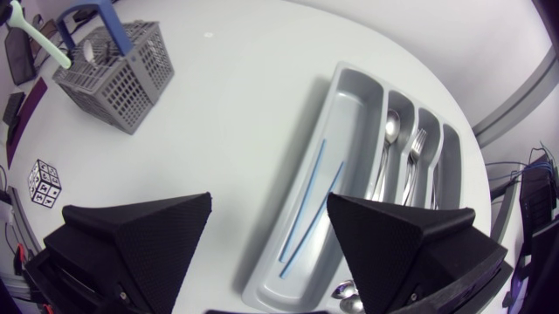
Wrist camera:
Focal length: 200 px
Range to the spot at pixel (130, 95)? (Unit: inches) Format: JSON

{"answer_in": 9.1}

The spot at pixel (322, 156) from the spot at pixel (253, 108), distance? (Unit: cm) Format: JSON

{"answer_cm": 12.6}

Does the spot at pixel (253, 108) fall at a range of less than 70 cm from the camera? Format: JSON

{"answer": true}

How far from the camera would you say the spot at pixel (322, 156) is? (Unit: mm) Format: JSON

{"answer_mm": 272}

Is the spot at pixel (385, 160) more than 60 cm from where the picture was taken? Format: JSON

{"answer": false}

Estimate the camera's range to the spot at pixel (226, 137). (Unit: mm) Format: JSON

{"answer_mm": 276}

